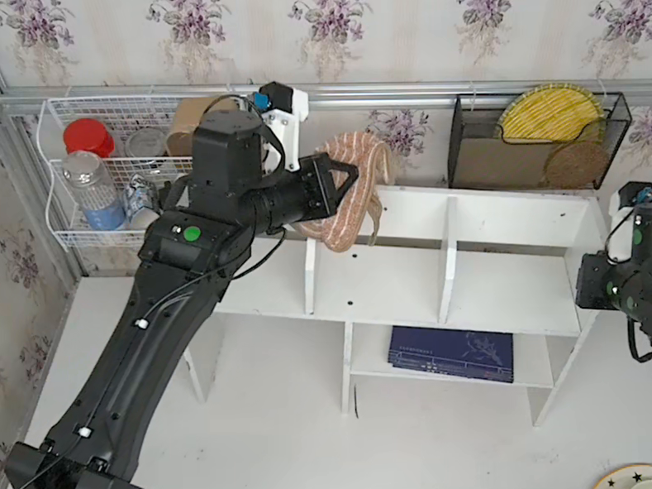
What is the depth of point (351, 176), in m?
0.712
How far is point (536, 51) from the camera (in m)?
0.955
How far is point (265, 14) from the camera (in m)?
0.904
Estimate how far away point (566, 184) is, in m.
1.030
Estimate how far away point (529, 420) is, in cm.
100.9
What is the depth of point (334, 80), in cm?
98.5
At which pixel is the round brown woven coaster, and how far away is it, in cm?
(573, 165), 99.1 cm
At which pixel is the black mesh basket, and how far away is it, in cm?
(480, 160), 97.3 cm
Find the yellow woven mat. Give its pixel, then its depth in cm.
(542, 116), 96.7 cm
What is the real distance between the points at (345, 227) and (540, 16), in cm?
50.3
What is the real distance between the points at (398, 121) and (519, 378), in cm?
48.1
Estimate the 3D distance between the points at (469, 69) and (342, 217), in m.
0.440
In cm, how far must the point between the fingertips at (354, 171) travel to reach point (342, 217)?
6.3
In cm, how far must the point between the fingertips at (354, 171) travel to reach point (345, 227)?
7.3
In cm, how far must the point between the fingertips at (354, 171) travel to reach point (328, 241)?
8.9
